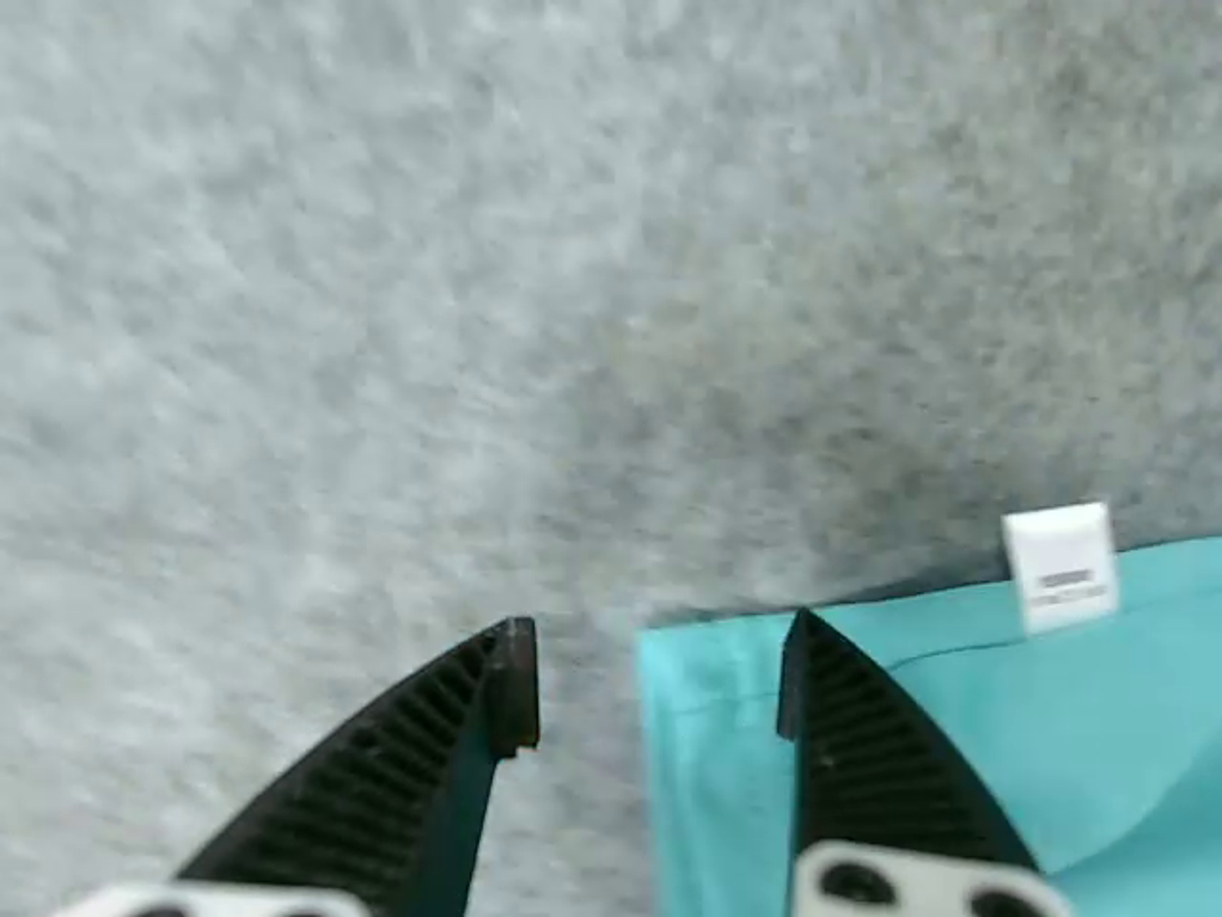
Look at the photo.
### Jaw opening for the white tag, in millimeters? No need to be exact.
Approximately 16 millimetres

